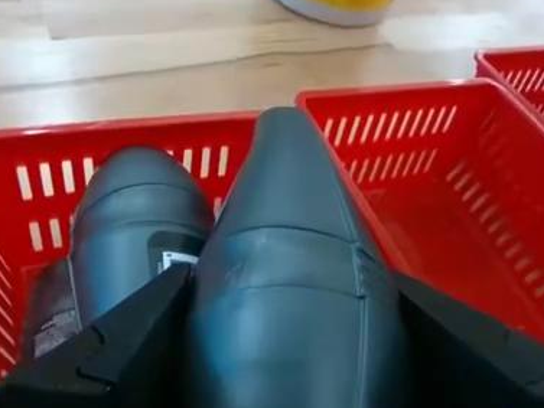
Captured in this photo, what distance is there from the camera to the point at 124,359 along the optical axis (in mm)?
63

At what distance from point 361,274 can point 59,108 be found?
176 mm

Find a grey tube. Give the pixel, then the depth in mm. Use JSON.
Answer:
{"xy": [289, 274], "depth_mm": 81}

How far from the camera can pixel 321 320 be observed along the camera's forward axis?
0.248ft

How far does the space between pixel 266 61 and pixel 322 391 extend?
8.62 inches

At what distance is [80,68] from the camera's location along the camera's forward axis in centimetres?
22.6

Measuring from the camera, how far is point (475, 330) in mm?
76

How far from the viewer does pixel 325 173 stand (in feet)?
0.330

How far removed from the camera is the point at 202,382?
7.4 cm

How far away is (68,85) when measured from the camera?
0.217 meters

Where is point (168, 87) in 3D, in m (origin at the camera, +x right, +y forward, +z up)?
(-0.052, 0.230, 0.058)

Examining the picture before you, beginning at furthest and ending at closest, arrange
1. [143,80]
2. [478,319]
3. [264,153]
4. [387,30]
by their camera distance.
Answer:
[387,30], [143,80], [264,153], [478,319]

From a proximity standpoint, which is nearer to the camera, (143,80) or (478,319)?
(478,319)

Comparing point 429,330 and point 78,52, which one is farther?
point 78,52

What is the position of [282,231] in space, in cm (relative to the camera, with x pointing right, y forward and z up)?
(0.2, 8.8, -0.5)

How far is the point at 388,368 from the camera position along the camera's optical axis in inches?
2.98

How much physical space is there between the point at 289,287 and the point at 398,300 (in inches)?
0.97
